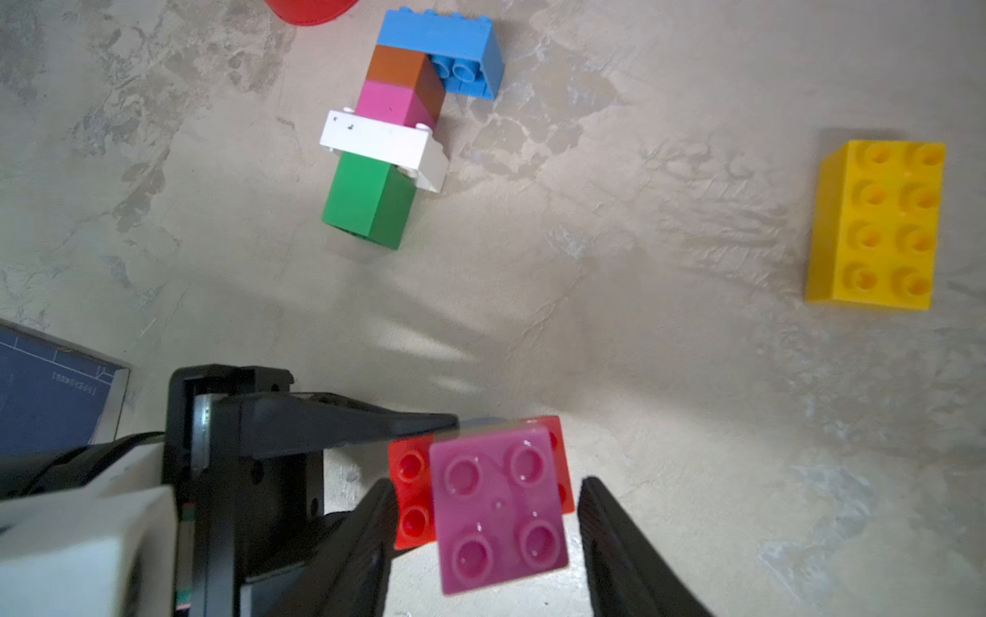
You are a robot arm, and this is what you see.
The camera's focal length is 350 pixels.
<question>How much approach distance remains between the fingertips and the yellow oblong brick located at [876, 224]? Roughly is fine.</question>
<answer>about 8 centimeters</answer>
<question>can u tell if the yellow oblong brick located at [876, 224] is left or right of gripper</question>
<answer>right</answer>
<question>To get the yellow oblong brick located at [876, 224] straight ahead of the gripper, up or down in its camera view?</question>
<answer>up</answer>
